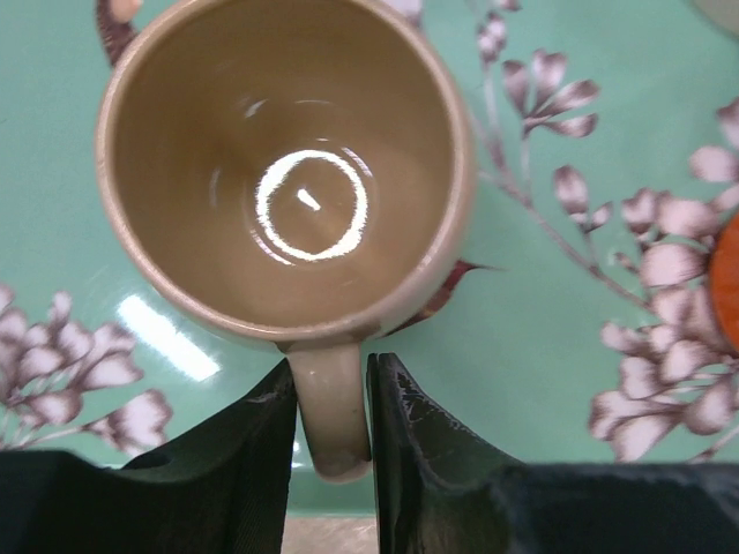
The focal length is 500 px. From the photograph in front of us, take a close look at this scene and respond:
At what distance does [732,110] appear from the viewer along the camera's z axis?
20.8cm

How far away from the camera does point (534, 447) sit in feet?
0.67

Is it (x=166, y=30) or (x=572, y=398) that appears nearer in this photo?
(x=166, y=30)

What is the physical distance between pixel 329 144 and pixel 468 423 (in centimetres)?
12.3

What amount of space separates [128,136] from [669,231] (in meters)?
0.20

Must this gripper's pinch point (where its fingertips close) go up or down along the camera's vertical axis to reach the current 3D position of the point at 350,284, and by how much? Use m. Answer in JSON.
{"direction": "up", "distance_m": 0.024}

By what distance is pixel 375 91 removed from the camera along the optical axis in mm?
143

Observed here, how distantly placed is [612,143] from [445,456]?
0.18 meters

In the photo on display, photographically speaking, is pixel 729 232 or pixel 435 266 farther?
pixel 729 232

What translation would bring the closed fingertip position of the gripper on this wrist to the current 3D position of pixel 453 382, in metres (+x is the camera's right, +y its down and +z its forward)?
(0.042, 0.017, 0.055)

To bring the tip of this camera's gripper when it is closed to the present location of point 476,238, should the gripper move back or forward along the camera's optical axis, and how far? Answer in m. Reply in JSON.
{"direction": "forward", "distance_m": 0.055}

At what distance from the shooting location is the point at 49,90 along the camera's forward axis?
19.8cm

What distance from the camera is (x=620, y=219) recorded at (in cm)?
20.5

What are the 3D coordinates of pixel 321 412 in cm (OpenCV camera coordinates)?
(-1.2, 3.3, 11.9)

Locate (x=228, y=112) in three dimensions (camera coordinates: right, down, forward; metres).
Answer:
(-0.041, -0.047, 0.142)

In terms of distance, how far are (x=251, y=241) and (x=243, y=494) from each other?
0.328 ft

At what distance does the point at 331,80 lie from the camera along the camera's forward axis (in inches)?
5.69

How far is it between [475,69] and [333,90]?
3.27 inches

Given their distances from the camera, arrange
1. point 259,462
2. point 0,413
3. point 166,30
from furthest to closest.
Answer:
point 0,413 → point 166,30 → point 259,462

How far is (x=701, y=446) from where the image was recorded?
8.13 inches

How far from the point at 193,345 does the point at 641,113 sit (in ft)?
0.68

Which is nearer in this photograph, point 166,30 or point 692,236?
point 166,30

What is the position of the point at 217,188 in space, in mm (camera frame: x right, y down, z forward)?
(-46, -27, 150)

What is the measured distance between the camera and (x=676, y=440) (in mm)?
206

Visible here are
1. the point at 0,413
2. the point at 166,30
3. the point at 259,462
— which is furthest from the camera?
the point at 0,413

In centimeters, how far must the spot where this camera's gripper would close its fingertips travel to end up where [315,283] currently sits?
2.8

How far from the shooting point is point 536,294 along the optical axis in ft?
0.67
